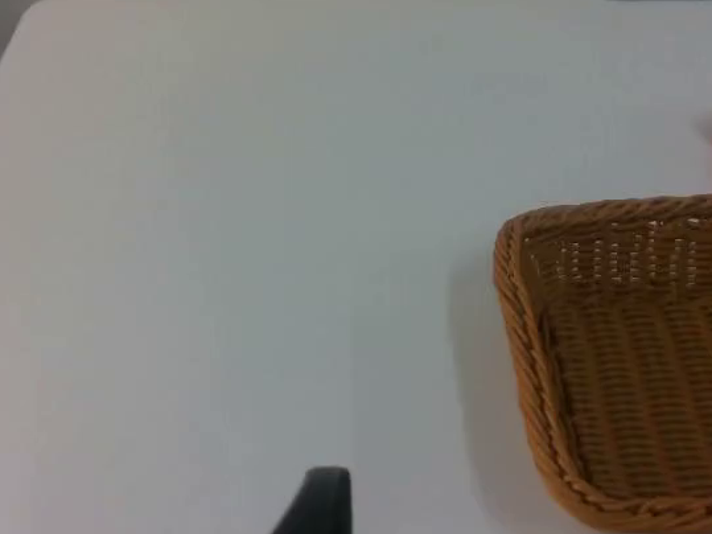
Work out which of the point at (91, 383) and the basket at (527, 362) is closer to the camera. The basket at (527, 362) is closest.
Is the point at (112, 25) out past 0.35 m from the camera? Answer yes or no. Yes.
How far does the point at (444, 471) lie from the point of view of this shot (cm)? Roughly 42.5 cm.
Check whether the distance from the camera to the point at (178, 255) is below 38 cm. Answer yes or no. No.
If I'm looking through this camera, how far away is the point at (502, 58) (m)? About 0.674 m.
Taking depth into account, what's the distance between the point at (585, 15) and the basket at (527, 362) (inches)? Just about 16.9 in.
